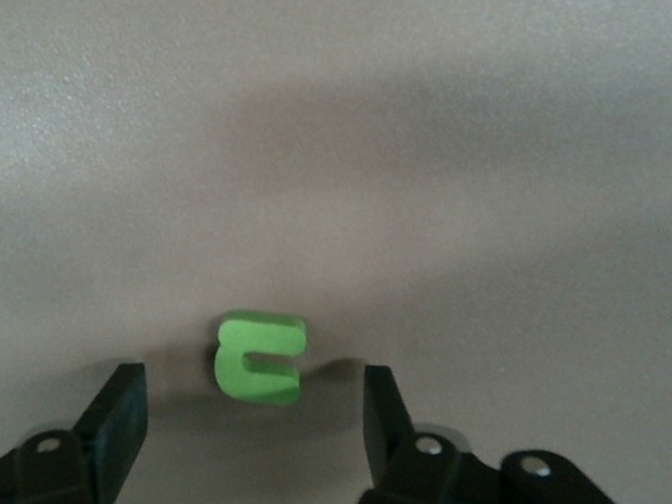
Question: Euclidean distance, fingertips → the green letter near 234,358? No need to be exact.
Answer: 2 centimetres

